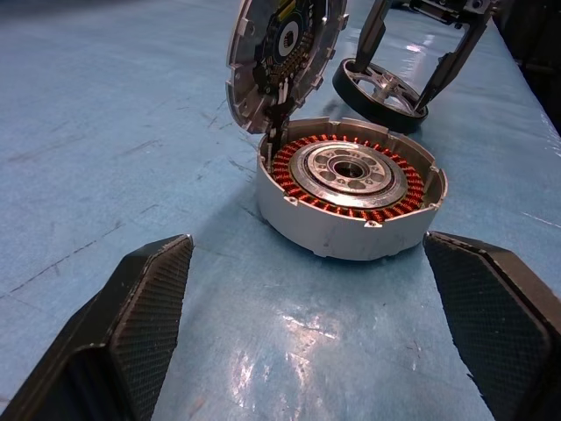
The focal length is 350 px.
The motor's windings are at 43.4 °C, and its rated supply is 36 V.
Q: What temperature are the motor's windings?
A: 43.4 °C
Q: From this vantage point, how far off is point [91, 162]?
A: Roughly 0.201 m
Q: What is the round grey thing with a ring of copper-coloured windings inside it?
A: An opened electric motor
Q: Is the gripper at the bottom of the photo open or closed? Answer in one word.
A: Open
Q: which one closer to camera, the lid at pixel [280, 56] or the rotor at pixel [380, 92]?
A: The lid
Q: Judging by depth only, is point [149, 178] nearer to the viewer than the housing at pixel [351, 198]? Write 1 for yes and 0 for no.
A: 0
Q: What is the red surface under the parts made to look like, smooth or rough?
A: The surface is blue, not red; it looks mostly smooth.
